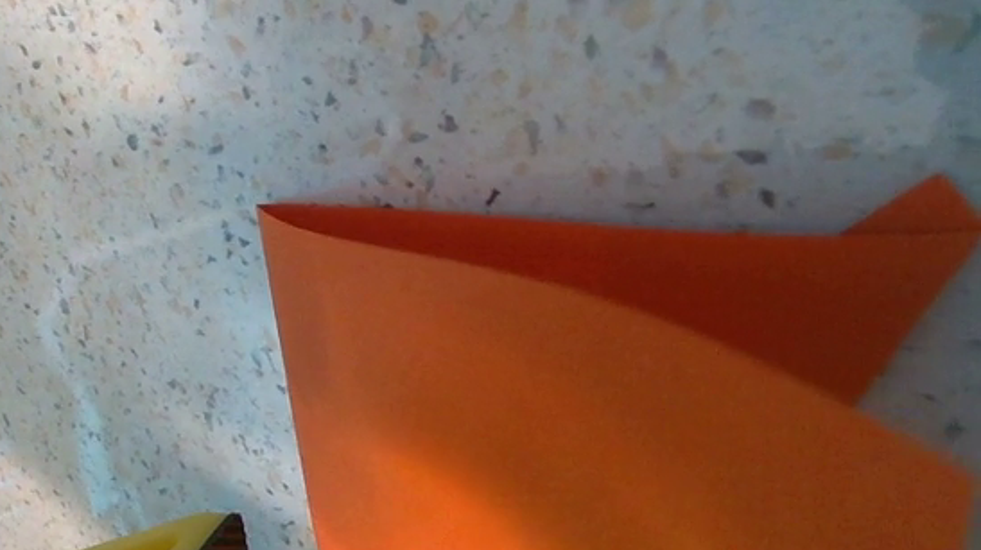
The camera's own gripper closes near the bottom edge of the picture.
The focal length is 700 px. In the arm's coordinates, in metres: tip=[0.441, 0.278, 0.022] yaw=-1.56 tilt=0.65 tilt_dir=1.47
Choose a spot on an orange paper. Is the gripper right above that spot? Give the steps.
Orange paper: pixel (605, 461)
Where the gripper would land: (454, 513)
Gap right in the picture ≈ 0.021 m
Gap up in the picture ≈ 0.019 m
Picture right, in the arm's axes = (cos(yaw), sin(yaw)) = (cos(-1.56), sin(-1.56)) = (0.011, -1.000)
Picture up, in the arm's axes = (-sin(yaw), cos(yaw)) = (1.000, 0.011)
Move = gap right × picture right + gap up × picture up = 0.021 × (0.011, -1.000) + 0.019 × (1.000, 0.011) = (0.019, -0.021) m
Target = tip + move = (0.441, 0.278) + (0.019, -0.021) = (0.460, 0.257) m
Distance to move = √(0.019² + (-0.021)²) = 0.028 m
Lined up (within 0.02 m)? 0.028 ≥ 0.02, so no
